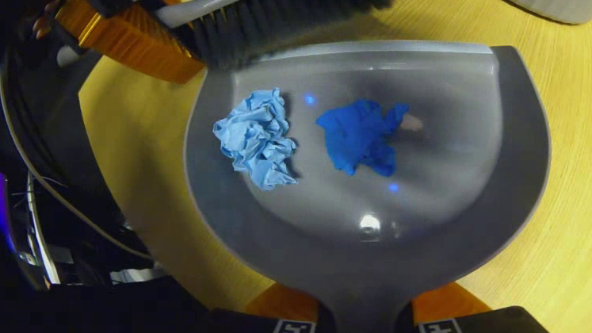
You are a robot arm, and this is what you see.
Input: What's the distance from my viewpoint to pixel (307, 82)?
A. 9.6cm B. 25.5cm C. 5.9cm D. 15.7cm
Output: D. 15.7cm
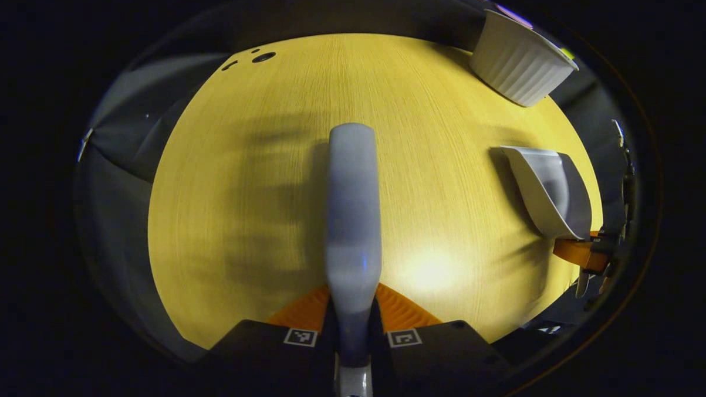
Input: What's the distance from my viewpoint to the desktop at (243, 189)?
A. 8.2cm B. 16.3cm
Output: B. 16.3cm
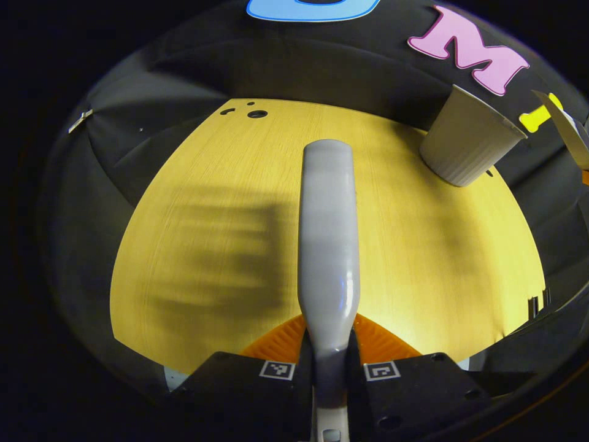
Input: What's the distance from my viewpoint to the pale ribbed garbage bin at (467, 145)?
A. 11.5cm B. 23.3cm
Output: B. 23.3cm
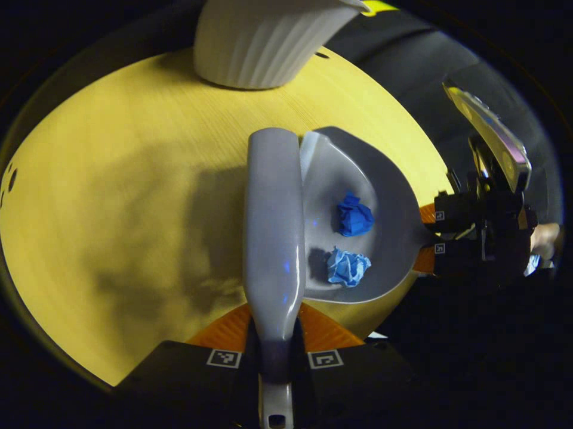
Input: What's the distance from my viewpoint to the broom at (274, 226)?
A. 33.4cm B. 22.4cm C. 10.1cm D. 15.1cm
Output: C. 10.1cm
